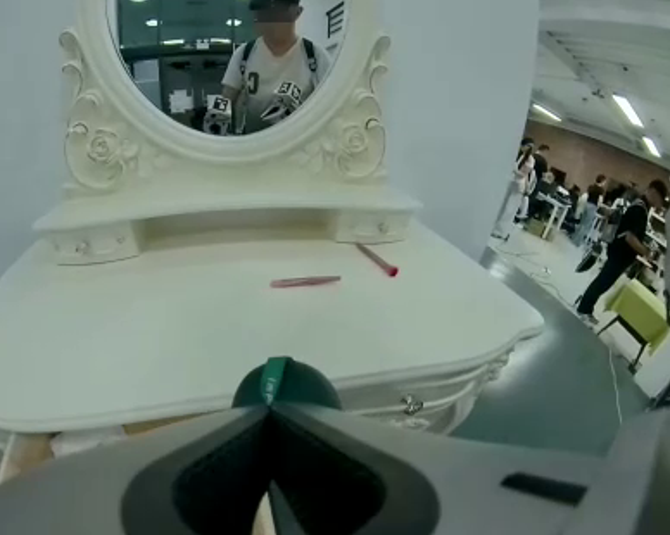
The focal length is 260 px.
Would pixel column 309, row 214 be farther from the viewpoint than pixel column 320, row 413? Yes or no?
Yes.
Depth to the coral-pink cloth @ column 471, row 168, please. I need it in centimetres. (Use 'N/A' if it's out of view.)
N/A
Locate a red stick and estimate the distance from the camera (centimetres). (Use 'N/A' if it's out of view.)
column 377, row 259, 49.2 cm
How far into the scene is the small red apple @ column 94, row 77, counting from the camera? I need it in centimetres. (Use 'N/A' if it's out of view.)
N/A
